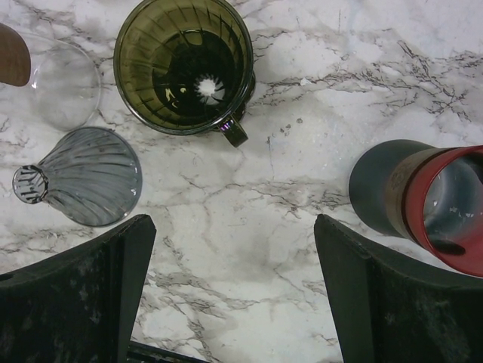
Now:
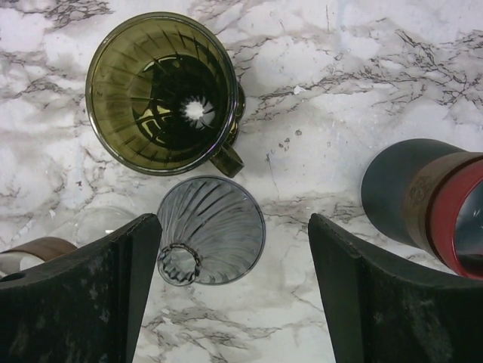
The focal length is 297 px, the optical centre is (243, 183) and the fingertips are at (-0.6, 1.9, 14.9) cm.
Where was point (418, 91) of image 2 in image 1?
[411, 97]
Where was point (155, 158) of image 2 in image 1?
[169, 119]
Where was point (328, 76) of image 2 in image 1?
[333, 73]
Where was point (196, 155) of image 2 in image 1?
[206, 121]
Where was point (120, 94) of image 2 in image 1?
[144, 58]
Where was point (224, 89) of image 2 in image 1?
[240, 66]
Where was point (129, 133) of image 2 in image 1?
[147, 94]
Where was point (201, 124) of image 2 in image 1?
[213, 99]
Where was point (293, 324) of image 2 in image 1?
[271, 300]
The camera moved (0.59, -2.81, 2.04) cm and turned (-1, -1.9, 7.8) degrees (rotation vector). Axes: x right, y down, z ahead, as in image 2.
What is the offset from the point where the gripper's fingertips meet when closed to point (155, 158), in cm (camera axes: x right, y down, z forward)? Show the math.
Match in image 1: (169, 119)
Lens distortion: small
Without the rotation = (169, 119) rotated by (1, 1.9, -7.8) degrees = (171, 124)
Parallax in y = 124 − 158 = -34 px
Pixels from centre = 124 − 183 = -59 px
Depth = (focal length × move down − pixels from centre × move ahead) / parallax = (297 × (-2.81) − (-59) × 2.04) / (-34) = (-834.57 − (-120.36)) / (-34) = -714.21 / (-34) = 21.0 cm
Right of the camera = (x − centre x) × depth / focal length = (155 − 243) × 21.0 / 297 = -6.2 cm
Down from the camera = (y − centre y) × depth / focal length = (158 − 183) × 21.0 / 297 = -1.8 cm
Offset = (right, down, depth) − fingertips = (-6.2, -1.8, 21.0) − (-0.6, 1.9, 14.9) = (-5.6, -3.7, 6.1) cm
Between the fingers? no
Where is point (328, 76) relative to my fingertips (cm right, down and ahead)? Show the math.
Match in image 1: (333, 73)
Lens distortion: small
Without the rotation = (333, 73) rotated by (1, 1.9, -7.8) degrees = (328, 54)
Parallax in y = 54 − 76 = -22 px
Pixels from centre = 54 − 183 = -129 px
Depth = (focal length × move down − pixels from centre × move ahead) / parallax = (297 × (-2.81) − (-129) × 2.04) / (-22) = (-834.57 − (-263.16)) / (-22) = -571.41 / (-22) = 26.0 cm
Right of the camera = (x − centre x) × depth / focal length = (328 − 243) × 26.0 / 297 = 7.4 cm
Down from the camera = (y − centre y) × depth / focal length = (76 − 183) × 26.0 / 297 = -9.4 cm
Offset = (right, down, depth) − fingertips = (7.4, -9.4, 26.0) − (-0.6, 1.9, 14.9) = (8.0, -11.3, 11.1) cm
Between the fingers? no
